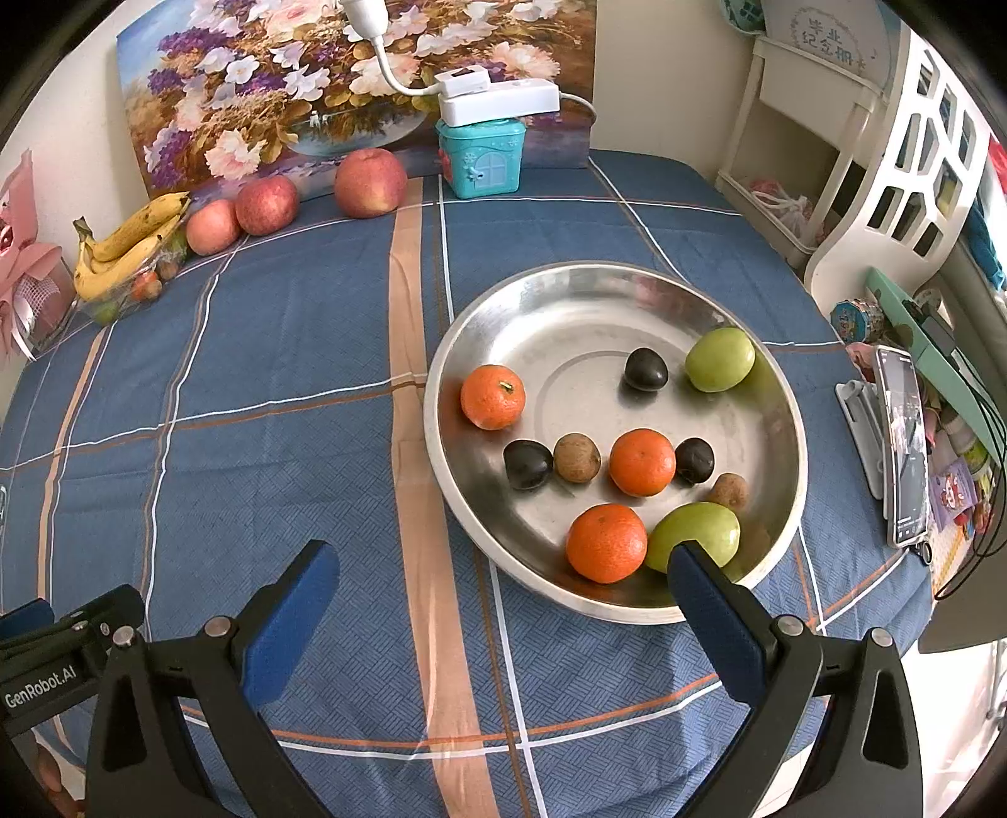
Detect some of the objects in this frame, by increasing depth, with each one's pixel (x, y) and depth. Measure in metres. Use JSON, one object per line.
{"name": "green fruit", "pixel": [715, 527], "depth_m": 0.163}
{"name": "black round fruit", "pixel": [528, 464], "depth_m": 0.197}
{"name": "black round fruit", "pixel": [694, 457], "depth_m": 0.199}
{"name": "green fruit", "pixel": [723, 357], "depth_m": 0.213}
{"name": "black round fruit", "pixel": [645, 370], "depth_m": 0.225}
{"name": "round metal tray", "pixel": [569, 330], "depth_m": 0.259}
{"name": "red apple", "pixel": [369, 182], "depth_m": 0.296}
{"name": "red apple", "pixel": [215, 226], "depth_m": 0.300}
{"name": "red apple", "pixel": [263, 206], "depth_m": 0.300}
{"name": "teal plastic box", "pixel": [484, 158], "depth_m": 0.312}

